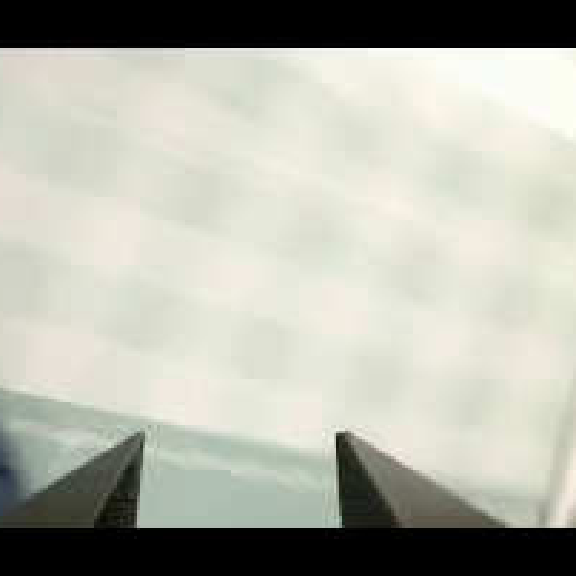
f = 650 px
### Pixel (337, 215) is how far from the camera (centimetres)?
Estimated at 43.2 centimetres.

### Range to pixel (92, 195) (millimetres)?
Roughly 376 millimetres.

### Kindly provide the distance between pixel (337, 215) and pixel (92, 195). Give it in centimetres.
Just about 15.6 centimetres.

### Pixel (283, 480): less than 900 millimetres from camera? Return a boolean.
True

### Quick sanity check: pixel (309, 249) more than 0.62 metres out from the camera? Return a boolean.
False

